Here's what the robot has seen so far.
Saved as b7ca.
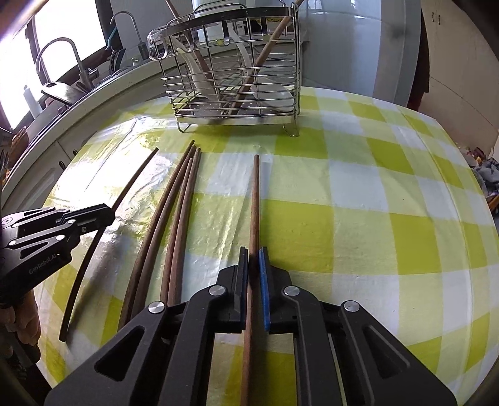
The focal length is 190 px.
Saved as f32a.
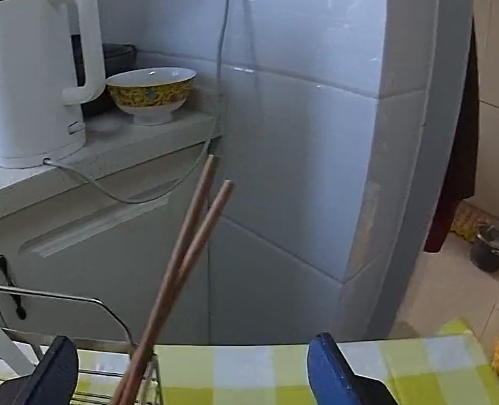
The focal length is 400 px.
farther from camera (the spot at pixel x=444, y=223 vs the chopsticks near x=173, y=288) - The spot at pixel x=444, y=223
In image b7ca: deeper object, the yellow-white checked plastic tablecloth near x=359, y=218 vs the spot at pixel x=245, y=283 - The yellow-white checked plastic tablecloth near x=359, y=218
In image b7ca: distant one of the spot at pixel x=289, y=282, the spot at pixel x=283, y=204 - The spot at pixel x=283, y=204
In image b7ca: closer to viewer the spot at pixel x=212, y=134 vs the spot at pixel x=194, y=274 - The spot at pixel x=194, y=274
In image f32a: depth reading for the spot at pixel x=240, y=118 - 67.4 cm
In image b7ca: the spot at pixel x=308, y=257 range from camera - 13.0 cm
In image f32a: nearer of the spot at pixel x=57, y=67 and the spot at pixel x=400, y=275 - The spot at pixel x=57, y=67
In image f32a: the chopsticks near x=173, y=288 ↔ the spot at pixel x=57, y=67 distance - 43.7 cm
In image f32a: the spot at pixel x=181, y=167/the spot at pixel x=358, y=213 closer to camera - The spot at pixel x=358, y=213
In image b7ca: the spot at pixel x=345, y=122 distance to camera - 22.4 cm
